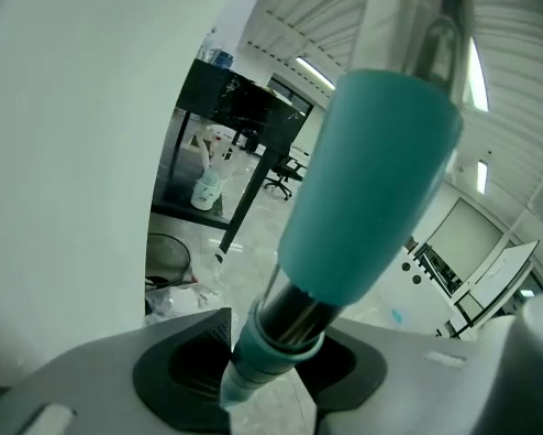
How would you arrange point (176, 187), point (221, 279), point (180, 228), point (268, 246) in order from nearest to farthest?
point (176, 187)
point (221, 279)
point (180, 228)
point (268, 246)

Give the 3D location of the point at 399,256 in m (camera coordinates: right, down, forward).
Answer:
(1.613, 0.452, 1.772)

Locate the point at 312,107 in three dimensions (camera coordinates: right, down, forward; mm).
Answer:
(1396, -3645, 4937)

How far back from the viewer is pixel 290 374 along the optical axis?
0.580 meters

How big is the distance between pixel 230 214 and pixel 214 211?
0.785 meters

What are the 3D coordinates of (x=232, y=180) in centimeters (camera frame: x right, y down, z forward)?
(-55.1, -54.1, 229.7)

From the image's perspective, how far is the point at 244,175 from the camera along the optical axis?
9.051 ft

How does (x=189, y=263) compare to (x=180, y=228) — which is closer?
(x=189, y=263)

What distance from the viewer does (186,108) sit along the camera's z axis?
0.384m

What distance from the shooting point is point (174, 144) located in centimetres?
119.3

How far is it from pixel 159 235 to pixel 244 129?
506 mm

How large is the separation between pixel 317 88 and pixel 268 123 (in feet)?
18.618

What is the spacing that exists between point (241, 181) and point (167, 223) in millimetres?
1598

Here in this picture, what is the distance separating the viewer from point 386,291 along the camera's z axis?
1757mm

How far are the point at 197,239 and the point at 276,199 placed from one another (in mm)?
1689

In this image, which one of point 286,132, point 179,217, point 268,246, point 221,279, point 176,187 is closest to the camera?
point 286,132

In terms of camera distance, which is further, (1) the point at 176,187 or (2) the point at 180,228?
(2) the point at 180,228

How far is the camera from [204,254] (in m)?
0.680

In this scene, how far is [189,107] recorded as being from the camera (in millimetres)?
386

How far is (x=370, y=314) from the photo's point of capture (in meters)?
1.330

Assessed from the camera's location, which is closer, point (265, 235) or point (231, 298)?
point (231, 298)

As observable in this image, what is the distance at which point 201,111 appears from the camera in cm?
40.6

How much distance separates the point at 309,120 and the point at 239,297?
230.06 inches
